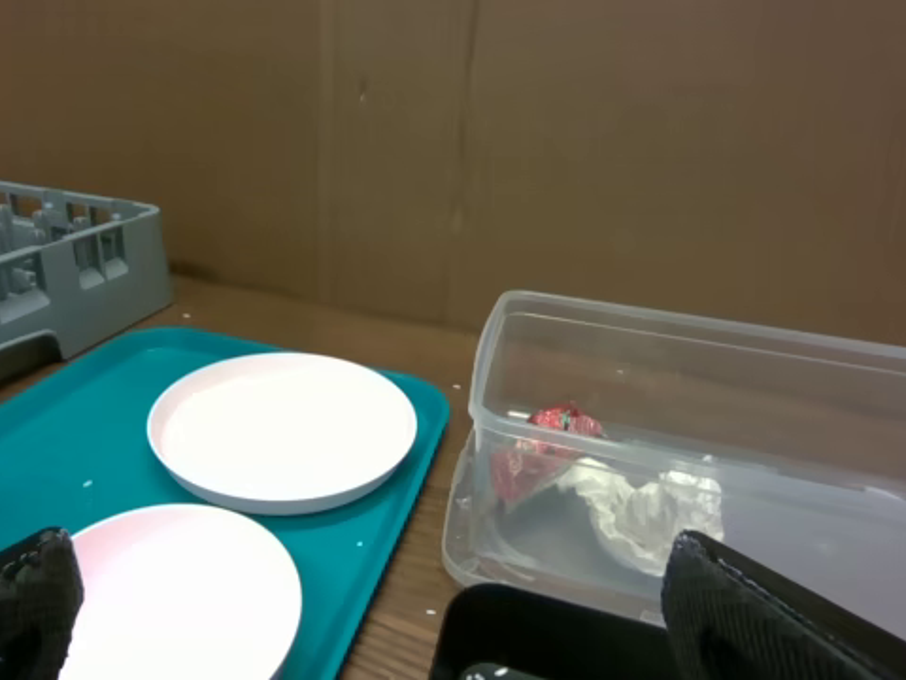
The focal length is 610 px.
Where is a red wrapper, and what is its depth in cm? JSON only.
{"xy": [531, 463], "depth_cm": 30.1}
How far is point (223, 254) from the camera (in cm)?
71.2
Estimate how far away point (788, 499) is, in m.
0.259
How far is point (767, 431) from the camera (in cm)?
41.9
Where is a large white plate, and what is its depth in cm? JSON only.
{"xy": [280, 427], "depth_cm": 44.4}
